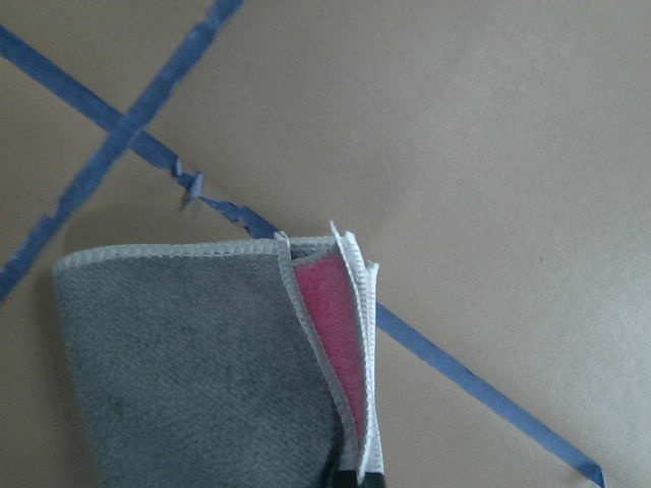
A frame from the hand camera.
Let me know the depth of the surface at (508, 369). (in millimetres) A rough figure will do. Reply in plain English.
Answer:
Around 257 millimetres.
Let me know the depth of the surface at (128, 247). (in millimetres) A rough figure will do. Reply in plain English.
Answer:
Around 204 millimetres.
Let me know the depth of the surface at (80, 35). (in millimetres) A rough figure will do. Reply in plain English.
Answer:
Around 199 millimetres.
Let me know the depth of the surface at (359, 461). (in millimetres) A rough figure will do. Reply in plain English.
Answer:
Around 169 millimetres.
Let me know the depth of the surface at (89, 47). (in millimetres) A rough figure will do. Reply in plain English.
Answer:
Around 200 millimetres.
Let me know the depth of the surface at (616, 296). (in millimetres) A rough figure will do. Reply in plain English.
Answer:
Around 270 millimetres.
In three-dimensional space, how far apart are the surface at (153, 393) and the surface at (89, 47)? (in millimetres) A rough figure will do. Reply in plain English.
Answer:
Around 150 millimetres.
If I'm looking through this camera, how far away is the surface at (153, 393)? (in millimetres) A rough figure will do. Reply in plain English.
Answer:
200 millimetres, roughly.
